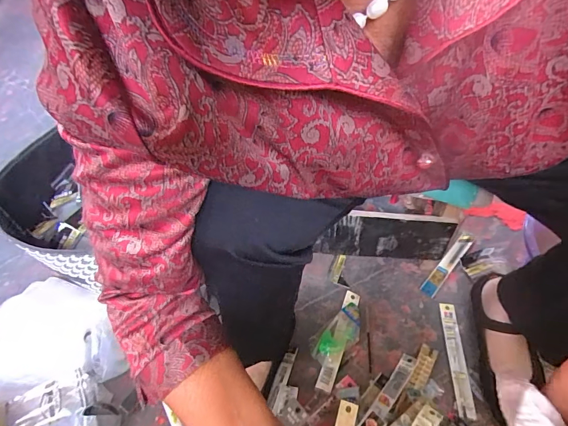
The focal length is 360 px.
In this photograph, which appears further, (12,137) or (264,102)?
(12,137)

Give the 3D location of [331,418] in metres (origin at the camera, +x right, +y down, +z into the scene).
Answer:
(0.071, 0.307, 0.533)

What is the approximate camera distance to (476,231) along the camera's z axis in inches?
28.95

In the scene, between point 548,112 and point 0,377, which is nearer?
point 548,112

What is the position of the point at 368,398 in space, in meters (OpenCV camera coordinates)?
(0.128, 0.284, 0.546)

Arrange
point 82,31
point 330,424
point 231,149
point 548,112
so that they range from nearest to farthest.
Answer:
point 82,31, point 231,149, point 548,112, point 330,424

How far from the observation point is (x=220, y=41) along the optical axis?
16.2cm

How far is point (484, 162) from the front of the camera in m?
0.261

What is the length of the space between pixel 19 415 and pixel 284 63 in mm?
676

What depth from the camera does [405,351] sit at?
591mm

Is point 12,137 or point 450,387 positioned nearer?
point 450,387

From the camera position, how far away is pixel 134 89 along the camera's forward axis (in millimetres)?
169

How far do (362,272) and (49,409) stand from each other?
0.561m

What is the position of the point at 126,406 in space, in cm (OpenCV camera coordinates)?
(-23.8, 29.3, 54.1)

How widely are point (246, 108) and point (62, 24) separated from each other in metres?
0.091

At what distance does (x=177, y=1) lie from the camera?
153mm

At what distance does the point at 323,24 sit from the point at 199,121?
2.81 inches

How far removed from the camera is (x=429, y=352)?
0.579 m

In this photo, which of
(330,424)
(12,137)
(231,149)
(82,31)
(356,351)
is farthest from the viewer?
(12,137)

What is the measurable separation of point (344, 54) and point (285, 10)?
0.032 meters

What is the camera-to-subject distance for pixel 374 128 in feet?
0.750

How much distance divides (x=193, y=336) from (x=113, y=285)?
0.075 m

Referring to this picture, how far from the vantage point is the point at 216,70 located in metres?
0.161
